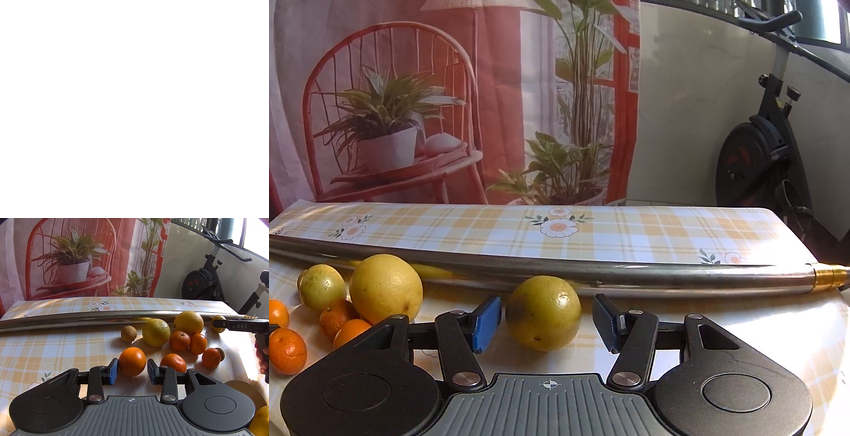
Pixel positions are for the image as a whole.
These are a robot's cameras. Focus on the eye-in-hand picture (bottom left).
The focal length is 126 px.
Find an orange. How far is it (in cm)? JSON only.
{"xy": [132, 361], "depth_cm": 14.7}
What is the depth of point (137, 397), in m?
0.062
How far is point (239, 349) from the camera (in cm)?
23.6
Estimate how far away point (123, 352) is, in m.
0.157
